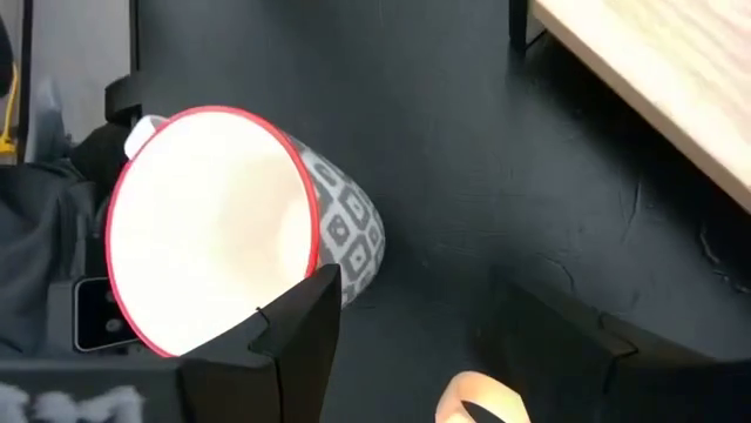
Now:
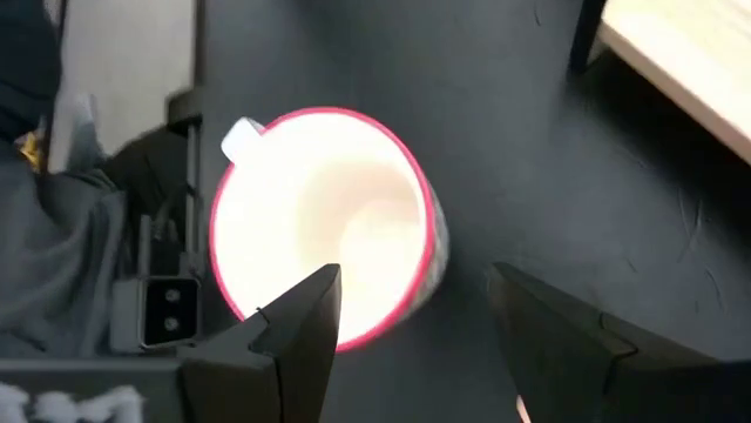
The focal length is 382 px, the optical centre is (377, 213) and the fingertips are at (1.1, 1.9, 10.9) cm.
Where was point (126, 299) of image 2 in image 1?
[60, 301]
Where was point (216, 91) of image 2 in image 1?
[155, 78]
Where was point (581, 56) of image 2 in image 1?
[520, 33]
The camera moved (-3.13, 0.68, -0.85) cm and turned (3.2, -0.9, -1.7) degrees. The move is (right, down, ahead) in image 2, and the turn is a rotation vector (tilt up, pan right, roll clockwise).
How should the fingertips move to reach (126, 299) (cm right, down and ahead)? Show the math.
Same point in image 1: (60, 301)
Lens distortion: small
Without the rotation = (60, 301) rotated by (-3.2, 0.9, 1.7) degrees = (63, 313)
Disparity in x = 63 - 126 = -63 px
Pixels from centre = 63 - 377 = -314 px
Depth = (focal length * move right - pixels from centre * move ahead) / disparity = (382 * (-3.13) - (-314) * (-0.85)) / (-63) = (-1195.66 - 266.9) / (-63) = -1462.56 / (-63) = 23.2 cm
Right of the camera ~ -15.4 cm
Down from the camera ~ 5.3 cm
Offset = (right, down, depth) - fingertips = (-15.4, 5.3, 23.2) - (1.1, 1.9, 10.9) = (-16.5, 3.4, 12.3) cm
Would the fingertips close on that exact spot? no
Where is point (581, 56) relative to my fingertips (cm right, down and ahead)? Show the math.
Same point in image 1: (520, 33)
Lens distortion: small
Without the rotation = (520, 33) rotated by (-3.2, 0.9, 1.7) degrees = (528, 62)
Disparity in x = 528 - 581 = -53 px
Pixels from centre = 528 - 377 = 151 px
Depth = (focal length * move right - pixels from centre * move ahead) / disparity = (382 * (-3.13) - 151 * (-0.85)) / (-53) = (-1195.66 - (-128.35)) / (-53) = -1067.31 / (-53) = 20.1 cm
Right of the camera = (x - centre x) * depth / focal length = (581 - 377) * 20.1 / 382 = 10.7 cm
Down from the camera = (y - centre y) * depth / focal length = (56 - 213) * 20.1 / 382 = -8.3 cm
Offset = (right, down, depth) - fingertips = (10.7, -8.3, 20.1) - (1.1, 1.9, 10.9) = (9.6, -10.2, 9.2) cm
Would the fingertips close on that exact spot? no
